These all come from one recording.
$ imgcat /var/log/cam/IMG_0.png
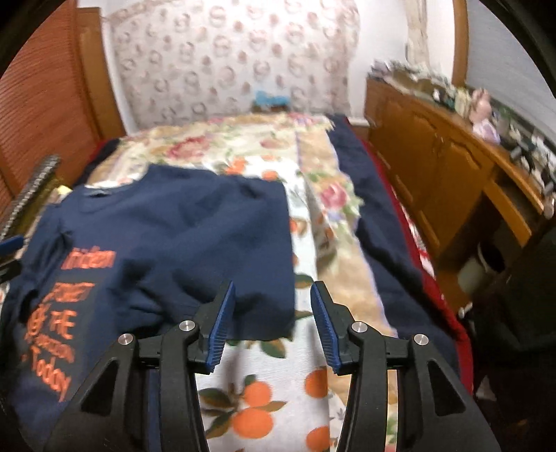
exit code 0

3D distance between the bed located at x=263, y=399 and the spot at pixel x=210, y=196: 7.5 inches.
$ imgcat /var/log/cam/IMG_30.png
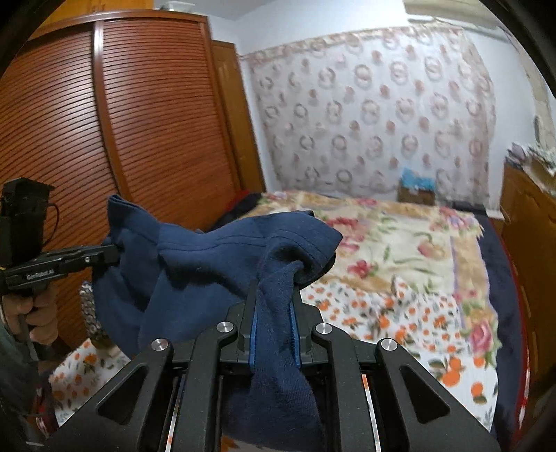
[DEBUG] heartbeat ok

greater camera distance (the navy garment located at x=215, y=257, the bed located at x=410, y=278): The bed.
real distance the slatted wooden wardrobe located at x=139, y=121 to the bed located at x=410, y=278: 50.3 inches.
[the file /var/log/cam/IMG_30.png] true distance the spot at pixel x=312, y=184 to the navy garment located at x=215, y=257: 81.7 inches.
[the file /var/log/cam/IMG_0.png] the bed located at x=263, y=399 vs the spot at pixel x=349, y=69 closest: The bed located at x=263, y=399.
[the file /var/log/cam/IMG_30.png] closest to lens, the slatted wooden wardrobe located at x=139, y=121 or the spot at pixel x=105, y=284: The spot at pixel x=105, y=284.
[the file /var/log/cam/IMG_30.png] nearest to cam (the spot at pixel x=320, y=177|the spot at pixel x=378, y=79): The spot at pixel x=378, y=79.
